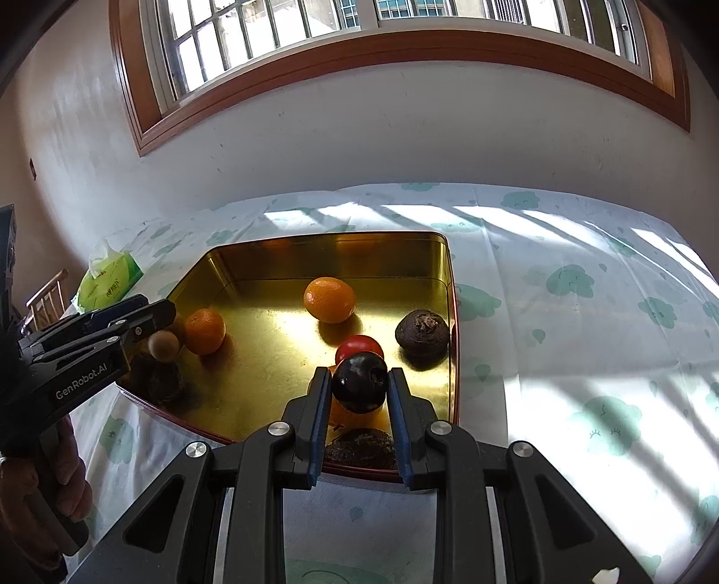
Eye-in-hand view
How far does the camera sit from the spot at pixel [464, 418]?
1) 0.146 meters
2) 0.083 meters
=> 1)
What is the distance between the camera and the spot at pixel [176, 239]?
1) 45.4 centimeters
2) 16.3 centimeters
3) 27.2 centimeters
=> 1)
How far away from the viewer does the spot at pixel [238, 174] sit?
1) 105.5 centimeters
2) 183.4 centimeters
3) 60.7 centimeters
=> 3)
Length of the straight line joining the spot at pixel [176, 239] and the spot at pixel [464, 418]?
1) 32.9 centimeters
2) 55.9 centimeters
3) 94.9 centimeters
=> 2)
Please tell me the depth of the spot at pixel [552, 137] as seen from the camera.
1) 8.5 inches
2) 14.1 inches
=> 2)
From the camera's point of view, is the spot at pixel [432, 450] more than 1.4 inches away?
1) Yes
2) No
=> 1)
